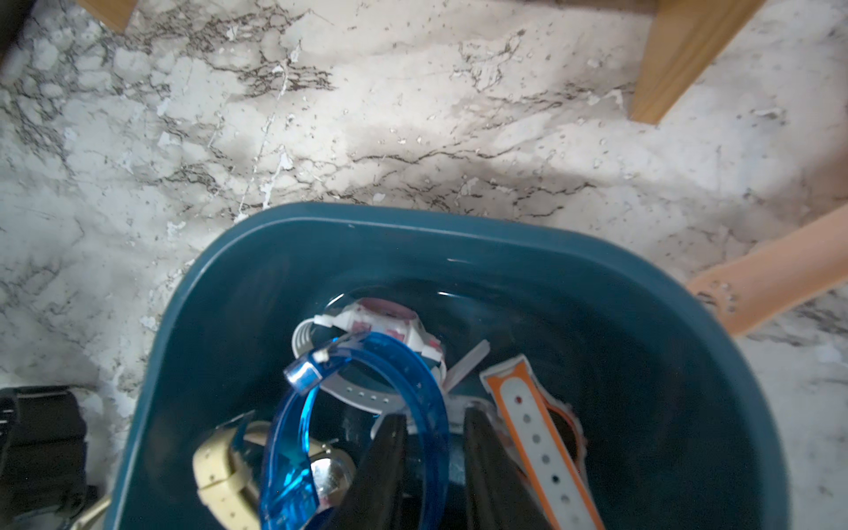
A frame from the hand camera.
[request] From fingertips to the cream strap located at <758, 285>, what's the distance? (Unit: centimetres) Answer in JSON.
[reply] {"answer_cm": 12.6}
